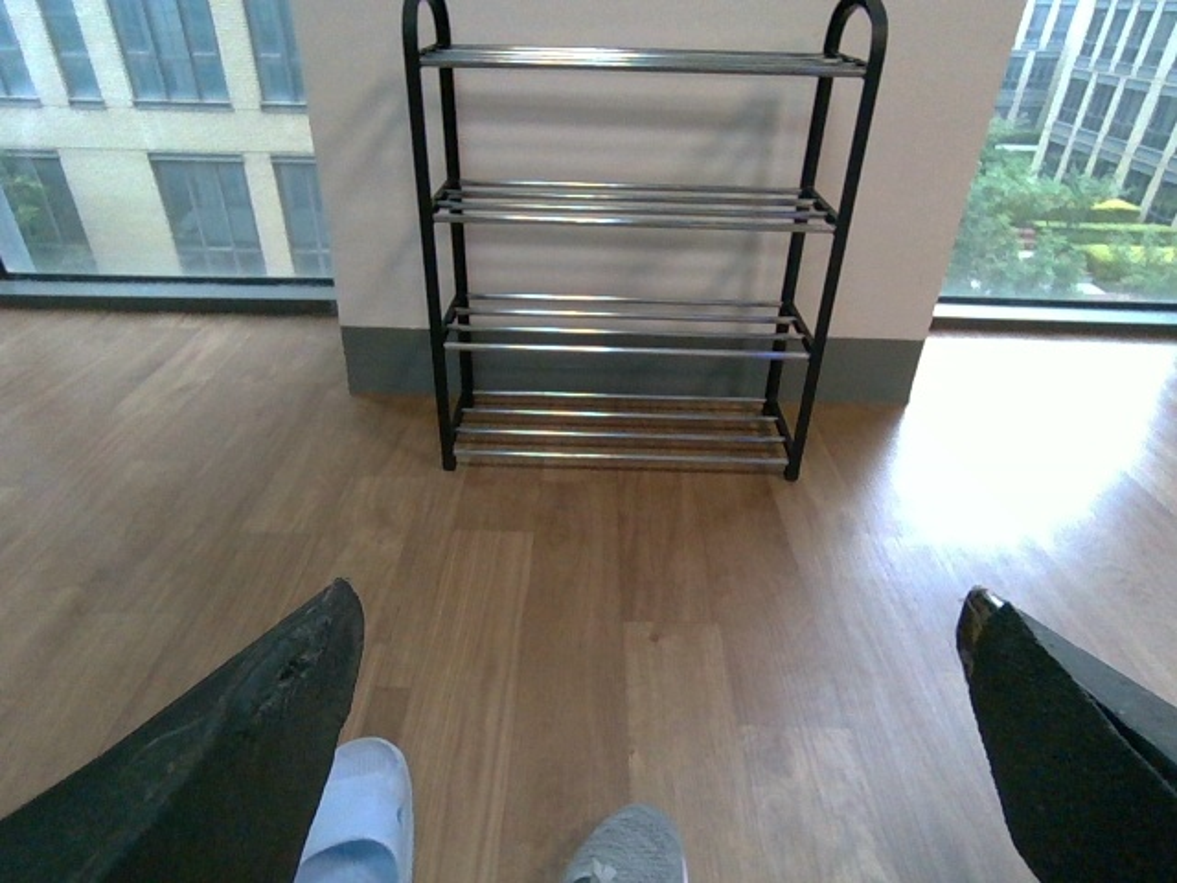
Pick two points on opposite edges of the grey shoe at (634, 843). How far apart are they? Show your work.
Physical span ≈ 7.2 cm
Opposite edges: (583, 843), (681, 843)
Span in pixels = 681 − 583 = 98 px
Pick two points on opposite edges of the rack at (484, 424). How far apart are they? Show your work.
Physical span ≈ 50.9 cm
Opposite edges: (422, 240), (846, 240)
Span in pixels = 846 − 422 = 424 px
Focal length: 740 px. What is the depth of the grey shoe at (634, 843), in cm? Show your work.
Depth = focal length × physical span ÷ span in pixels = 740 × 7.2 ÷ 98 = 54.4 cm
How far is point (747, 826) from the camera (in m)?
0.598
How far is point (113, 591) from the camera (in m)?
0.810
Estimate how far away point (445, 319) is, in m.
1.049
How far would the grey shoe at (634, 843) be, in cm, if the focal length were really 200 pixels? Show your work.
Depth = focal length × physical span ÷ span in pixels = 200 × 7.2 ÷ 98 = 14.7 cm
